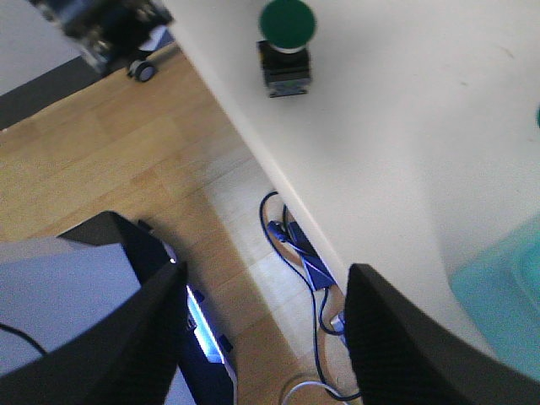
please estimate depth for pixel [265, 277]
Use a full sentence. The estimated depth of pixel [265, 277] from the camera is 104.7 centimeters.
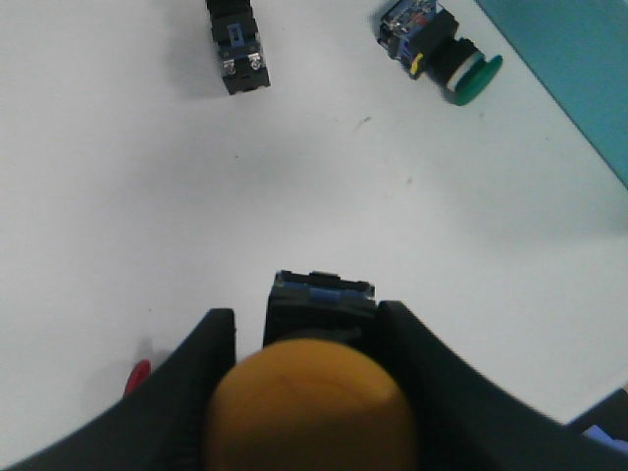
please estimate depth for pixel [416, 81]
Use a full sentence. The estimated depth of pixel [416, 81] from the camera is 32.9 centimeters.
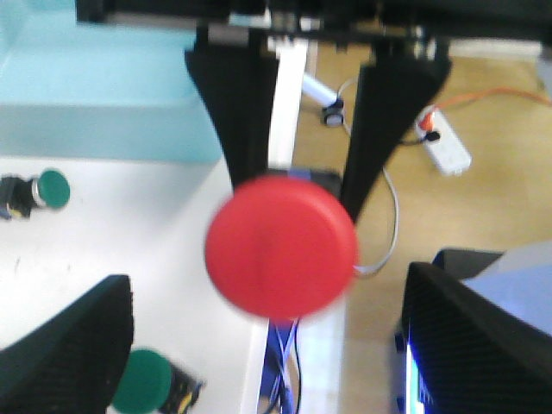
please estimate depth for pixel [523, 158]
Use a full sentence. The estimated depth of pixel [523, 158] from the camera is 116.0 centimeters.
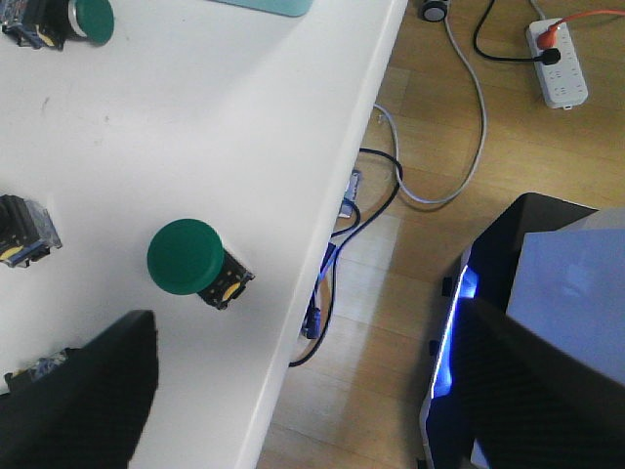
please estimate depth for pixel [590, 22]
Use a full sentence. The estimated depth of pixel [590, 22] from the camera is 113.2 centimeters.
